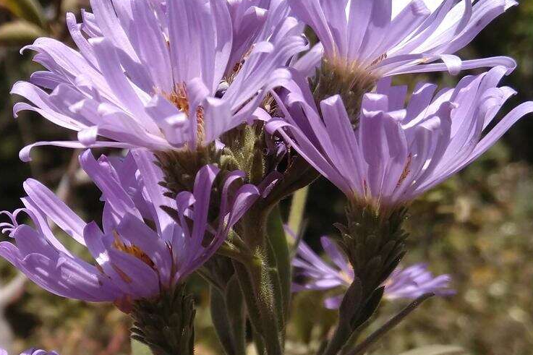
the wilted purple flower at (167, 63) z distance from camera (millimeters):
187
